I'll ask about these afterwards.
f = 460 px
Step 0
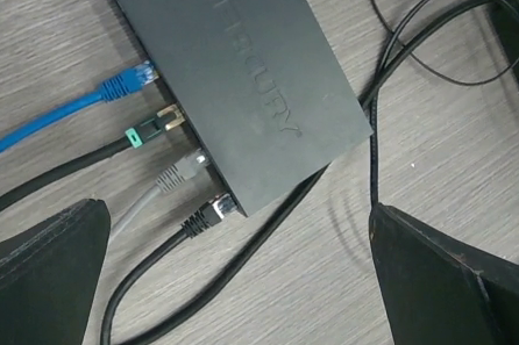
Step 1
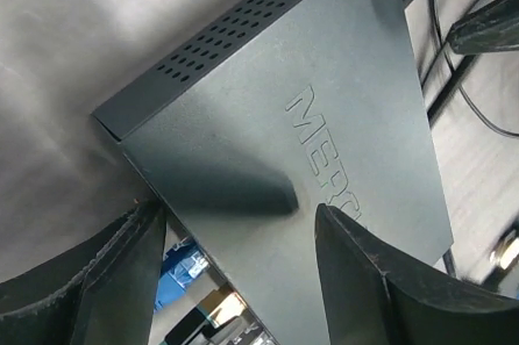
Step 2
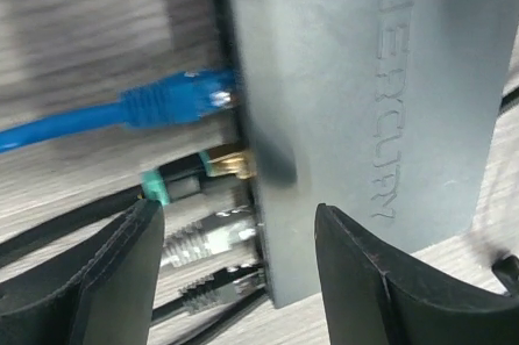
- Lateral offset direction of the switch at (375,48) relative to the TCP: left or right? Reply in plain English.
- Hmm, right.
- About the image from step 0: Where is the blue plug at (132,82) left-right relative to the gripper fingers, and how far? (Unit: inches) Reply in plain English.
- 2.4 in left or so.
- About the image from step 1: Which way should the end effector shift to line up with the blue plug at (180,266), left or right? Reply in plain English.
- The answer is left.
